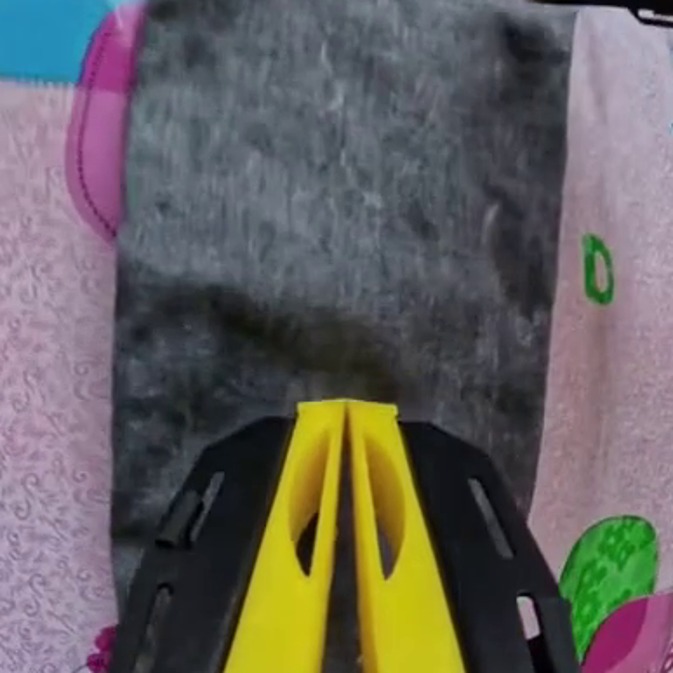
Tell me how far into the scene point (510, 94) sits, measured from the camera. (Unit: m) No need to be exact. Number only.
0.23
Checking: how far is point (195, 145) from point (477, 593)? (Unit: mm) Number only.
166
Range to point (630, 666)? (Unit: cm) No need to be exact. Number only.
26
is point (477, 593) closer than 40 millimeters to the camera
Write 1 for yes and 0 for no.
0
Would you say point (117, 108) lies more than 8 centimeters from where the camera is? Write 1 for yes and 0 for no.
1
